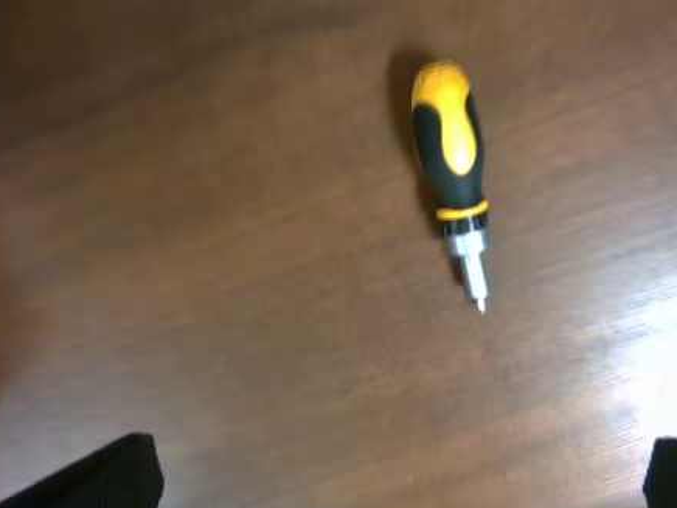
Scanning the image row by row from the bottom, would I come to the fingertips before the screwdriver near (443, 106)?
yes
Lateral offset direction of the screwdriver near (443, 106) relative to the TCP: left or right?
right
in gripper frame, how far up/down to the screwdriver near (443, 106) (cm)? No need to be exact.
up by 5
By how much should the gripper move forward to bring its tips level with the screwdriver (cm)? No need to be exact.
15
